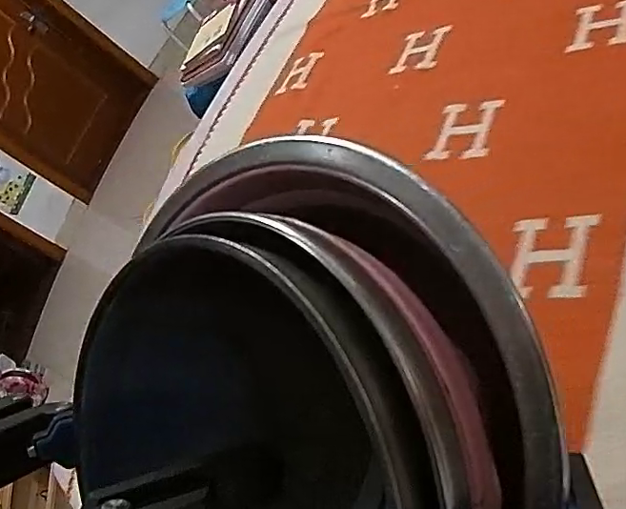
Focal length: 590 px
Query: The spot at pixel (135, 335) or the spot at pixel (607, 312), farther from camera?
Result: spot at pixel (607, 312)
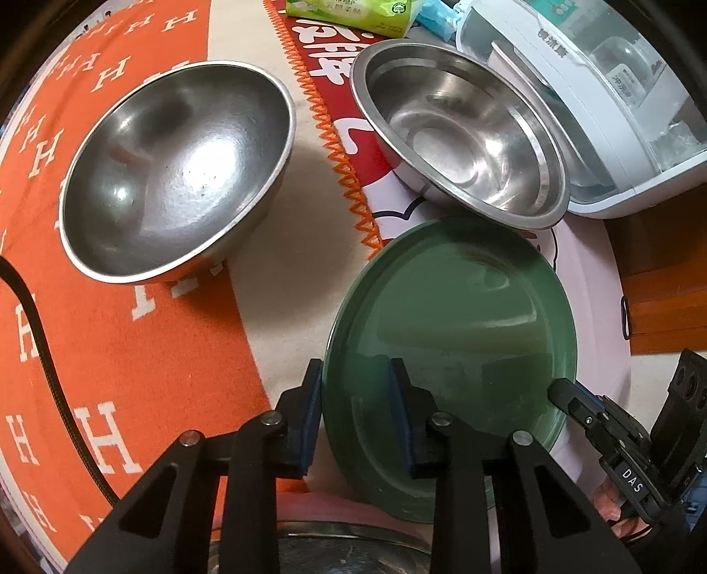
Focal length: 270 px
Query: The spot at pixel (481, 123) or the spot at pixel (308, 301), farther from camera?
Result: spot at pixel (481, 123)
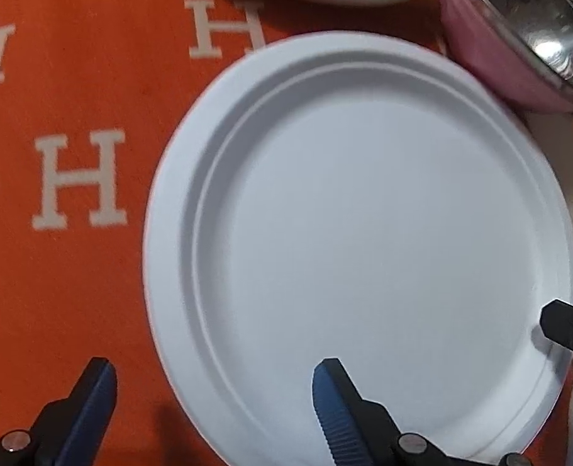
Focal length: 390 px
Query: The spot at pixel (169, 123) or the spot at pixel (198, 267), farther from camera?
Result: spot at pixel (169, 123)
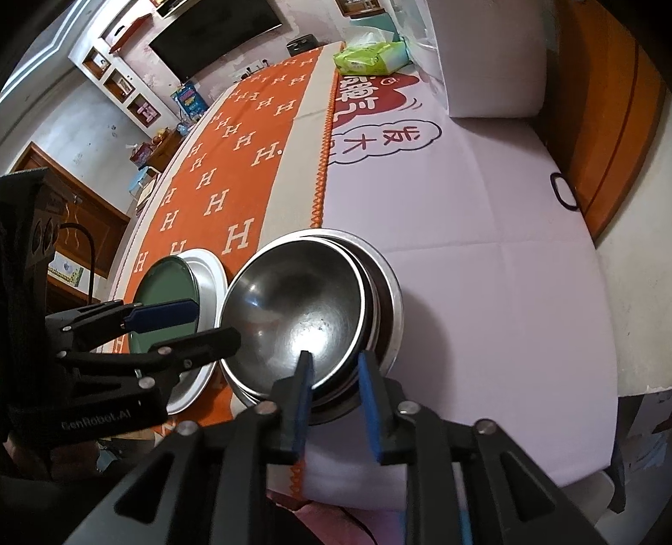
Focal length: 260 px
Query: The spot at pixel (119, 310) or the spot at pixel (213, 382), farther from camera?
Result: spot at pixel (213, 382)
